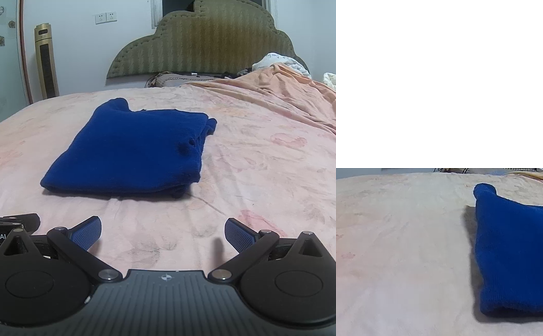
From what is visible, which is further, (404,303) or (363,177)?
(363,177)

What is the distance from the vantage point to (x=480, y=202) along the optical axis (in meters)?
0.318

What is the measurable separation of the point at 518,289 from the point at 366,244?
0.204 meters

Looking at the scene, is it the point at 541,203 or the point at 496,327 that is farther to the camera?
the point at 541,203

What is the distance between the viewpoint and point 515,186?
2.057ft

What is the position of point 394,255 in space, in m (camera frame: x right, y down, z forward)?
(-0.054, 0.003, 0.278)

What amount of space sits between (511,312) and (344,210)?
1.208 feet

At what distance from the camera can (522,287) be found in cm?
19.0

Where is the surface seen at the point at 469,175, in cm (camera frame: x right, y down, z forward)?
(9.0, -24.3, 71.8)

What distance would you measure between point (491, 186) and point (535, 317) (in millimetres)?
268

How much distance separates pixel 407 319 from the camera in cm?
18.7

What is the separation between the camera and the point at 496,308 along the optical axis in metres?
0.182

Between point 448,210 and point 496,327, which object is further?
point 448,210

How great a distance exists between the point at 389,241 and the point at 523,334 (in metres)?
0.208

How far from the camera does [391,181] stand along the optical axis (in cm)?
65.1

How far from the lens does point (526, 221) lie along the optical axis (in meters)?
0.277

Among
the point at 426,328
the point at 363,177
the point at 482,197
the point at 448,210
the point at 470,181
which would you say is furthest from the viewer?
the point at 363,177

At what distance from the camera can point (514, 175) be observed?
30.34 inches

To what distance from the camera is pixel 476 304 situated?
202 mm

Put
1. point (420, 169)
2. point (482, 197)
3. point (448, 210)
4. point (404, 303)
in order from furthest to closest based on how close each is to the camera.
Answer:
point (420, 169) → point (448, 210) → point (482, 197) → point (404, 303)

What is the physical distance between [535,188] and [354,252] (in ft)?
1.806

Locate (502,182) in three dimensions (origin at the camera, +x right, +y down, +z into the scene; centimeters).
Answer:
(18.2, -21.6, 67.2)

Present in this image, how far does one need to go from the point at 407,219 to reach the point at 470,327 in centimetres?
24.3
